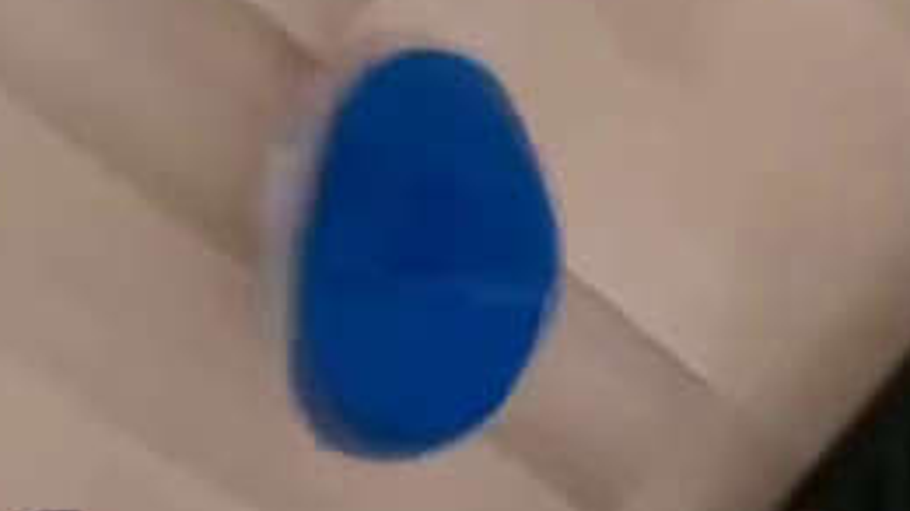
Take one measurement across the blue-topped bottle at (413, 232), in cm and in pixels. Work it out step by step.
Real size ≈ 6.5 cm
Opposite edges: (413, 43), (413, 456)
Size in pixels = 456 - 43 = 413 px
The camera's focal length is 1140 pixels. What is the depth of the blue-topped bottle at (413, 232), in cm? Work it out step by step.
Depth = focal length * real size / size in pixels = 1140 * 6.5 / 413 = 17.9 cm
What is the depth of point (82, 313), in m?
0.251
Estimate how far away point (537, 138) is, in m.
0.258
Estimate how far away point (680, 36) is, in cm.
25.7
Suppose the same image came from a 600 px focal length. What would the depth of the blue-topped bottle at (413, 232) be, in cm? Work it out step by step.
Depth = focal length * real size / size in pixels = 600 * 6.5 / 413 = 9.4 cm
